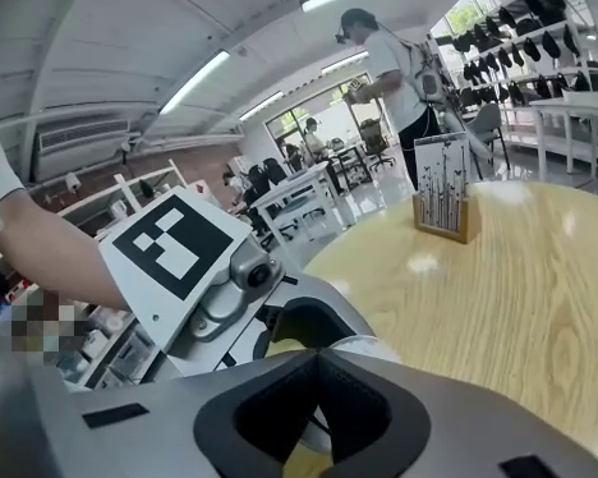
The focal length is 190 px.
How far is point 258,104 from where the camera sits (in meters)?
3.991

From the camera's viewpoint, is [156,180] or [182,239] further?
[156,180]

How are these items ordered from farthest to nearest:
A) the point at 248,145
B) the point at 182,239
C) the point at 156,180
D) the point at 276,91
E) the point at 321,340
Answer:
the point at 248,145 > the point at 276,91 > the point at 156,180 > the point at 321,340 > the point at 182,239

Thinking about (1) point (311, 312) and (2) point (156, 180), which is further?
(2) point (156, 180)

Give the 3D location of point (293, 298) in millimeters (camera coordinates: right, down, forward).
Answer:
(-5, 45, 144)

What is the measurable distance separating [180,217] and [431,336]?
0.757 feet

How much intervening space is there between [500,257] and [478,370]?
0.148 meters

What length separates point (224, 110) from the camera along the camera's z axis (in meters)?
3.916

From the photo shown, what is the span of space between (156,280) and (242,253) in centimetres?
5.4

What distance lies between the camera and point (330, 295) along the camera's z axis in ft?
0.505

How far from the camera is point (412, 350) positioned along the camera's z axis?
14.6 centimetres

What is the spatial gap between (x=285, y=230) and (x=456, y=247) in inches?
117.20

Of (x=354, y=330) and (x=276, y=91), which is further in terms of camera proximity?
(x=276, y=91)

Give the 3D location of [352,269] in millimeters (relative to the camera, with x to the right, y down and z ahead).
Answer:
(86, 49, 306)

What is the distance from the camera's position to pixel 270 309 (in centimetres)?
13.6

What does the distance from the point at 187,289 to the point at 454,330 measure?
218 mm

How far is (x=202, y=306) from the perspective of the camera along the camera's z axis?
0.358ft

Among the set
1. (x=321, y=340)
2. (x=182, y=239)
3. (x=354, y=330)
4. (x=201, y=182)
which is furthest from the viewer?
(x=201, y=182)

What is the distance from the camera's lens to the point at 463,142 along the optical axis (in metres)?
0.178

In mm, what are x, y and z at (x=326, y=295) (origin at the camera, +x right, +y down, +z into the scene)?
(22, 47, 153)

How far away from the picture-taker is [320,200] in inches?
58.12

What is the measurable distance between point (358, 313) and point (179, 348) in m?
0.129

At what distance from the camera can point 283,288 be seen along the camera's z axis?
0.492ft
